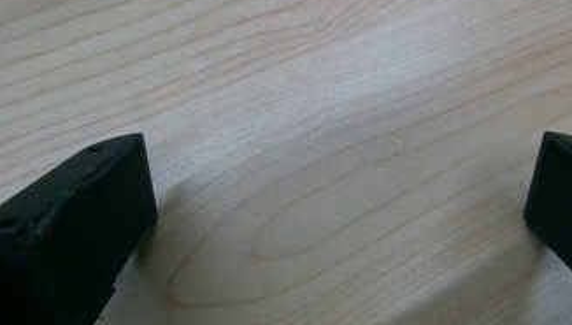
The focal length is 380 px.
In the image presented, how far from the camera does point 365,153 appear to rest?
0.10 metres

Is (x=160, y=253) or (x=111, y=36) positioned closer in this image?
(x=160, y=253)

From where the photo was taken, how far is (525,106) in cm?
10.2

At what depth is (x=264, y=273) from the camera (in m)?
0.09

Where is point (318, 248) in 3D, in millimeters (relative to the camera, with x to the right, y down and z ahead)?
(8, 21, 91)

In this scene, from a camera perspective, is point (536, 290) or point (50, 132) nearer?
point (536, 290)

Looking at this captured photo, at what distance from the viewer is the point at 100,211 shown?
6.9 centimetres

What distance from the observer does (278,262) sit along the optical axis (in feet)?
0.30

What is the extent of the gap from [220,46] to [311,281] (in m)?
0.07

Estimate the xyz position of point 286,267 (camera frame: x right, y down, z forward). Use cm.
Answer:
(0.0, 2.5, 9.0)

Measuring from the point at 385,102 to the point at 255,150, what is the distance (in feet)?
0.13

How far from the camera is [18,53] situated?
0.12 m

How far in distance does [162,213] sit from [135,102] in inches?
1.32

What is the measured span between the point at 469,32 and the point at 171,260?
0.350ft

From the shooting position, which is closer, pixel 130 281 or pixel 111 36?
pixel 130 281

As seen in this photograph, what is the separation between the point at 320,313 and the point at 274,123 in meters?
0.05

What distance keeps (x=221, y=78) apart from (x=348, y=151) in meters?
0.04

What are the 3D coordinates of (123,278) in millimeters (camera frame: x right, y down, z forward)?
(-38, 27, 91)

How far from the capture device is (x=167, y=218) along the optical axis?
3.78 inches

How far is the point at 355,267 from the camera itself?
0.09m

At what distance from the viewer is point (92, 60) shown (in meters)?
0.11
